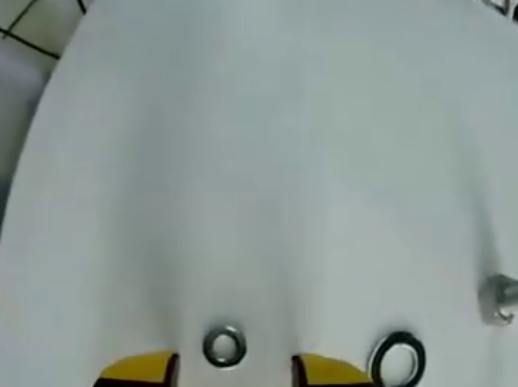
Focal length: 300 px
Query: Is the small washer at pixel (224, 345) to the left or right of the dark washer at pixel (398, 362) in the image?
Result: left
Query: Does the small washer at pixel (224, 345) measure narrower than 0.05 meters?
Result: yes
